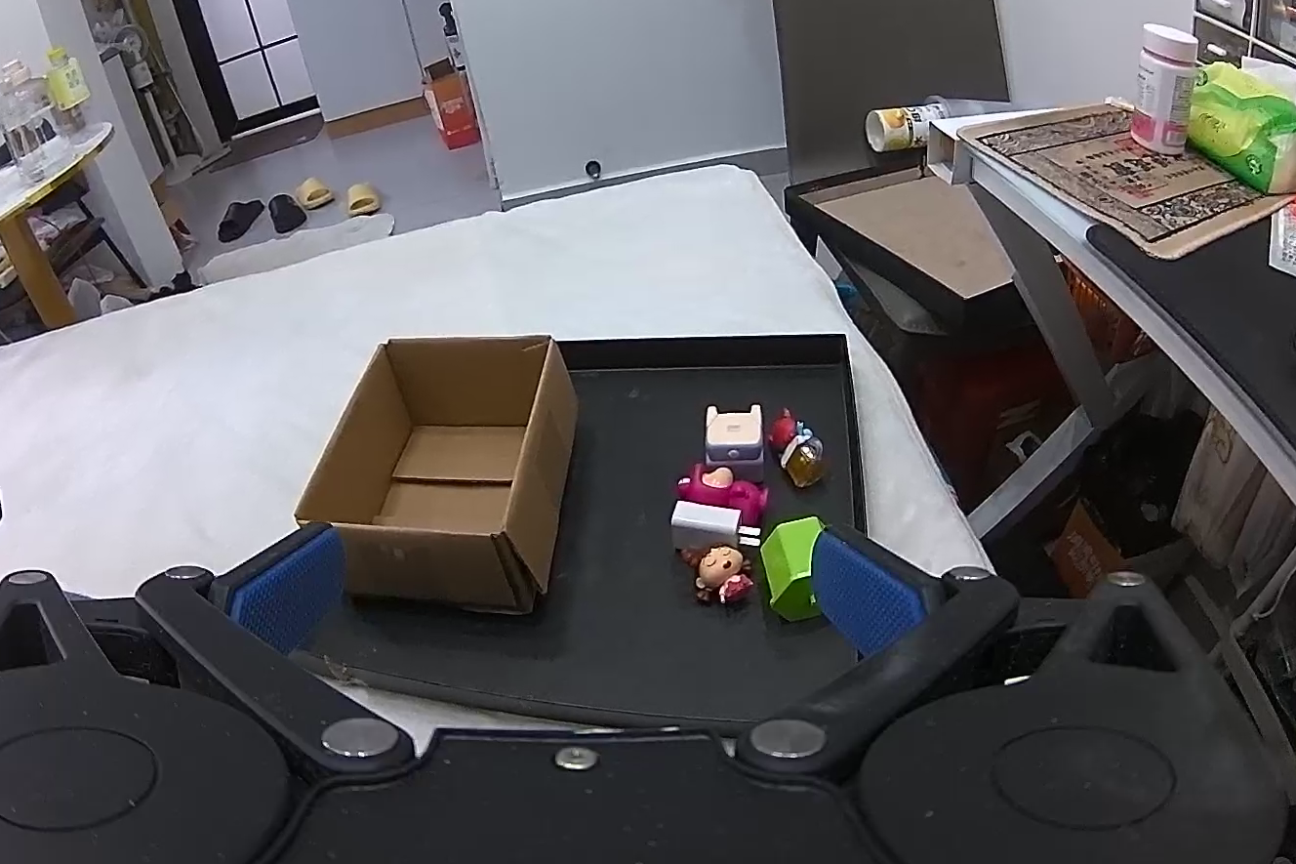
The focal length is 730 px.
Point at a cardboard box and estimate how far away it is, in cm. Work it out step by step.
Position in the image: (438, 477)
Edge pixels: (324, 452), (565, 479)
Span in the image = sqrt((565 - 324)^2 + (479 - 452)^2) = 243 px
True span: about 18.0 cm
Distance = focal length * true span / span in the image = 730 * 18.0 / 243 = 54.1 cm
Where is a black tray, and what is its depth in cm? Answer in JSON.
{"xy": [623, 645], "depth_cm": 46.1}
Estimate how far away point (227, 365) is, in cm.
83.8
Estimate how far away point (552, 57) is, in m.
1.814
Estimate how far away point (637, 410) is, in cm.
63.3
